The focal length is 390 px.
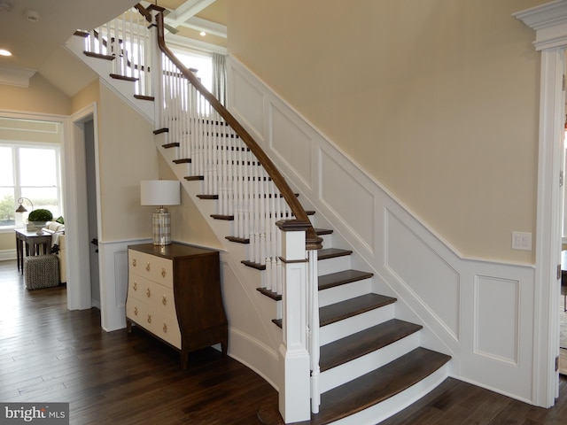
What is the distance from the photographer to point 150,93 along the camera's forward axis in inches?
179

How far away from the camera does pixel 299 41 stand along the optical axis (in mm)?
4277

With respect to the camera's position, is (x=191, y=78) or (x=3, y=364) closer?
(x=3, y=364)

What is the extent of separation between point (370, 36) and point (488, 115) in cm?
135

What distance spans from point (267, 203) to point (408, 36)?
1822mm

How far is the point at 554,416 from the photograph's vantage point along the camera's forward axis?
2.53m

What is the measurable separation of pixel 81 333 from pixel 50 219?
14.3 feet

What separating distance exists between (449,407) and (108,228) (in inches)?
143

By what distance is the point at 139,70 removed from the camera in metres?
4.48

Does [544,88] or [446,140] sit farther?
[446,140]

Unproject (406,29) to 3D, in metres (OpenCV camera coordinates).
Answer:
(1.03, -1.53, 3.30)

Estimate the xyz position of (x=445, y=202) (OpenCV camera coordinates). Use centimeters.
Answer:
(128, -8, 311)

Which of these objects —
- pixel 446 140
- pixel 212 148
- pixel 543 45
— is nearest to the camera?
pixel 543 45

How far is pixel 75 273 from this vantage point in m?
4.93

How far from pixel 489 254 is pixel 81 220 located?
451 centimetres

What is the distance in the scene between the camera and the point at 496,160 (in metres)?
2.83

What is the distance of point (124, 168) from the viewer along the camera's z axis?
4.36m

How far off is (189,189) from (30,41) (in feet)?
6.24

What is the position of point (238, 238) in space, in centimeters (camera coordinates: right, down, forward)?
(-38, 22, 332)

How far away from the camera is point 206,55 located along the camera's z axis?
7.55 metres

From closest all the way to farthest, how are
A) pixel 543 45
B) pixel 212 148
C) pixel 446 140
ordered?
pixel 543 45 < pixel 446 140 < pixel 212 148

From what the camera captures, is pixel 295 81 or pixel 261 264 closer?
pixel 261 264

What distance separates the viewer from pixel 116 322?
4.28m
